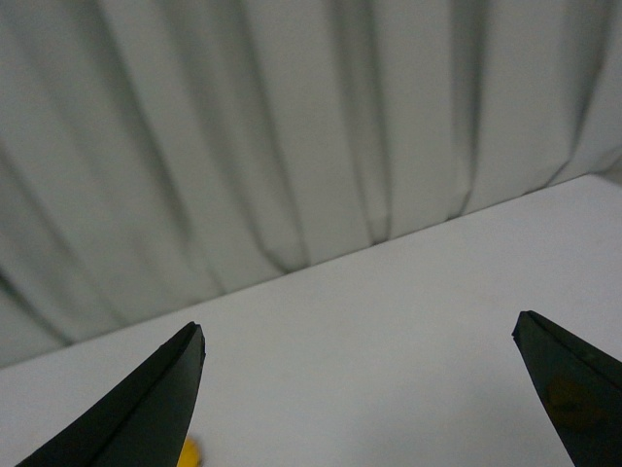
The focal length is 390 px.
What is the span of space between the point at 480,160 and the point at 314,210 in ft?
0.786

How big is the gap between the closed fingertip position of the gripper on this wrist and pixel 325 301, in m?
0.413

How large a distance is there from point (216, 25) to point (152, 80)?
0.266 feet

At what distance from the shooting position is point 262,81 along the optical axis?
38.8cm

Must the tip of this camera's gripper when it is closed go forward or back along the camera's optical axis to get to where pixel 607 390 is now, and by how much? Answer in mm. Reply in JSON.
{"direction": "back", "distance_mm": 31}

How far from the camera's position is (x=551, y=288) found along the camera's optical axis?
44.5cm

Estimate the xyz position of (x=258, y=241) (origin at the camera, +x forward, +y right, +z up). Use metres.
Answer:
(0.516, -0.071, -0.005)

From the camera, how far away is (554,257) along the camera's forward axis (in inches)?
19.09

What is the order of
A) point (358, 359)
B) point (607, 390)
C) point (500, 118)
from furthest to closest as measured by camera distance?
point (500, 118) → point (358, 359) → point (607, 390)

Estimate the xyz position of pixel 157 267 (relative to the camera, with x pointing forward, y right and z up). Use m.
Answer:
(0.499, -0.198, -0.037)

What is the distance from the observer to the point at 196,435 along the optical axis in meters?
0.384

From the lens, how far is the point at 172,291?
532mm

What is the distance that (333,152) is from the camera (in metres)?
0.445

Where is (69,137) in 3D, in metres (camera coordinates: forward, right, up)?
(0.379, -0.239, 0.099)

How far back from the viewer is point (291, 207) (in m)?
0.503

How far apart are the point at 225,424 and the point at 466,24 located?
1.614ft

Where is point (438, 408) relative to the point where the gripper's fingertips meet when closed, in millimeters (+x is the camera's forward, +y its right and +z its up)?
(255, 110, -134)

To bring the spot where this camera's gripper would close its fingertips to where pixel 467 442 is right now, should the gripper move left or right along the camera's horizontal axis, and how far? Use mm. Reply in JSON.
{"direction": "right", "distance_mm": 125}

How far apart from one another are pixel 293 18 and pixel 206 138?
5.70 inches

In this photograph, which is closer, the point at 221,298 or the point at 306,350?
the point at 306,350

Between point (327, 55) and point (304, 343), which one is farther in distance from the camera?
point (304, 343)

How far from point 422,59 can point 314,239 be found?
25.7 centimetres

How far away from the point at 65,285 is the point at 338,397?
0.371 metres

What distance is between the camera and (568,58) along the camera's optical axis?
466mm

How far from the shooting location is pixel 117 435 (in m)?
0.068

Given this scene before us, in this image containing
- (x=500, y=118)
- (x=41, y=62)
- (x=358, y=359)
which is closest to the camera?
(x=41, y=62)

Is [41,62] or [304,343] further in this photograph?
[304,343]
